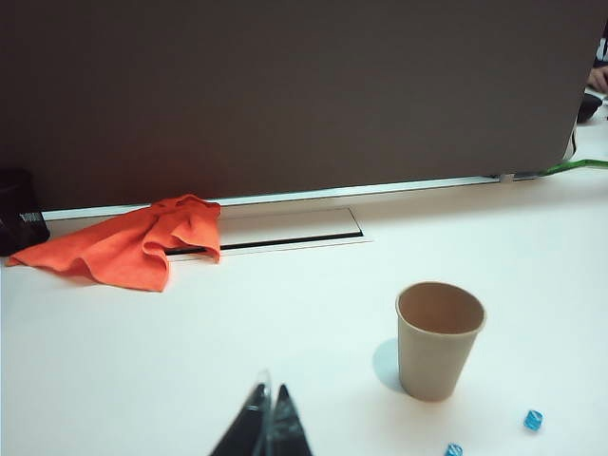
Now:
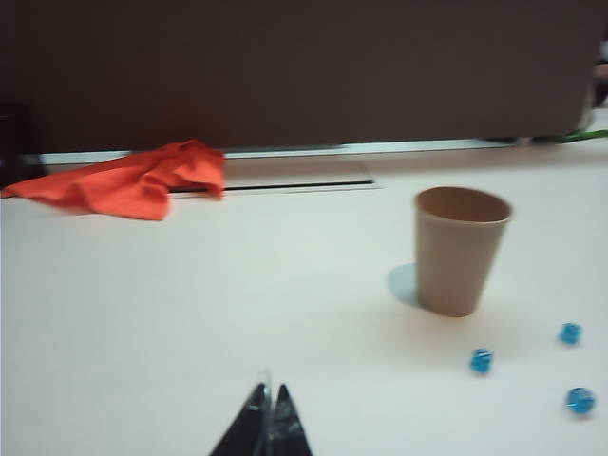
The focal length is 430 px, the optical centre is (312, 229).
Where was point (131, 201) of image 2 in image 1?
[132, 269]
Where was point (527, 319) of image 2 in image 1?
[499, 404]
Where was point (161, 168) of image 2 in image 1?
[160, 228]
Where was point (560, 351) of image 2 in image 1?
[523, 439]
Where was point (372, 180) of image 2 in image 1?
[362, 232]
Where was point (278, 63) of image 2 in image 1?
[269, 120]
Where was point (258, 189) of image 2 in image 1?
[253, 246]
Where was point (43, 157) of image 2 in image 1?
[45, 214]
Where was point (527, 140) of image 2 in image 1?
[511, 175]
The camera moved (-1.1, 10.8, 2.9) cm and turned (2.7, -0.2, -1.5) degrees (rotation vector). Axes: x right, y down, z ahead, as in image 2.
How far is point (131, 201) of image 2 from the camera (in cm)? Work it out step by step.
Same point in image 1: (132, 269)
Lens distortion: small
With the camera's turn undone = (132, 269) rotated by (-2.7, 0.2, 1.5) degrees = (132, 285)
Parallax in y = 285 − 201 = 84 px
Pixels from centre = 285 − 229 = 56 px
Depth = (focal length × move down − pixels from centre × move ahead) / parallax = (430 × 10.8 − 56 × 2.9) / 84 = (4644 − 162.4) / 84 = 4481.6 / 84 = 53.4 cm
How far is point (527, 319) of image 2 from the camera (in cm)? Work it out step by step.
Same point in image 1: (499, 404)
Lens distortion: small
With the camera's turn undone = (499, 404) rotated by (-2.7, 0.2, 1.5) degrees = (500, 433)
Parallax in y = 433 − 319 = 114 px
Pixels from centre = 433 − 229 = 204 px
Depth = (focal length × move down − pixels from centre × move ahead) / parallax = (430 × 10.8 − 204 × 2.9) / 114 = (4644 − 591.6) / 114 = 4052.4 / 114 = 35.5 cm
